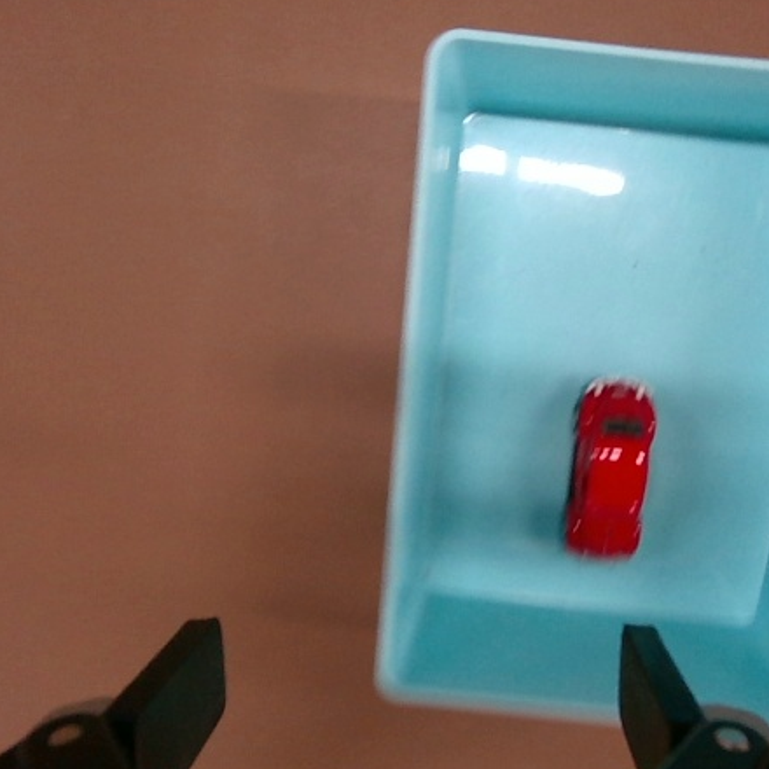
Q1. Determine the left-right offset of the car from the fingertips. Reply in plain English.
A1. Roughly 3.4 inches to the right.

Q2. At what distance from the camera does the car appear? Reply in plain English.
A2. It's 14.4 inches away.

